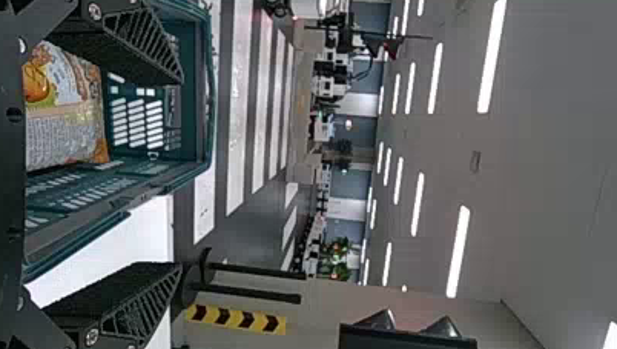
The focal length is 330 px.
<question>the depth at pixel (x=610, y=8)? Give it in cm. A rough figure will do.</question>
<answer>218cm.</answer>
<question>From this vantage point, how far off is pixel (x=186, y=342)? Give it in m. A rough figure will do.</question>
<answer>2.58m.</answer>
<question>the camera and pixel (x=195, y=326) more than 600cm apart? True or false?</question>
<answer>False.</answer>
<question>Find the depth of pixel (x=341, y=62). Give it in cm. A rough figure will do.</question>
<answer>954cm.</answer>
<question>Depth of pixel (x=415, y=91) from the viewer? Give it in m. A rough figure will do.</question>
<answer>7.79m.</answer>
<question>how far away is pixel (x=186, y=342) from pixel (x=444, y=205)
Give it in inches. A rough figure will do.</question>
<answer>154in.</answer>
